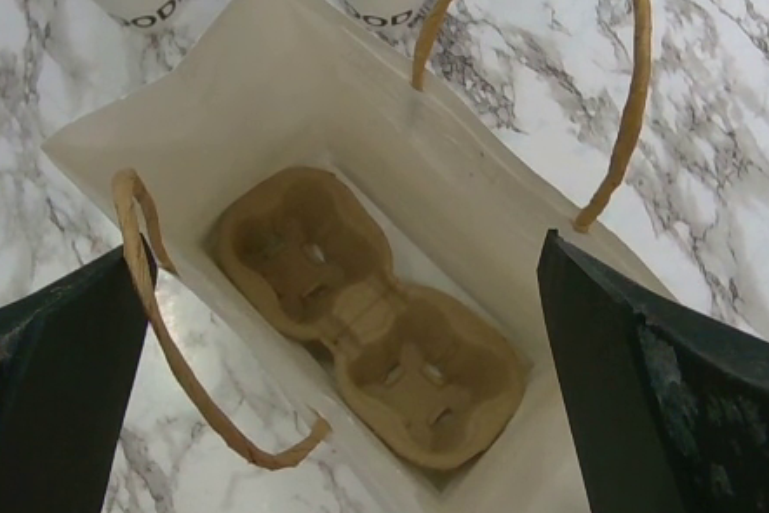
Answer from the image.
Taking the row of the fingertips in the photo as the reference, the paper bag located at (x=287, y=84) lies above it.
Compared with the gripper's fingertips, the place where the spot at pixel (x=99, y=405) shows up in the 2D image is lower.
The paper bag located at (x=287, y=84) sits 326 mm from the camera.
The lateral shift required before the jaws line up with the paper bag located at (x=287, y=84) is 33 mm left.
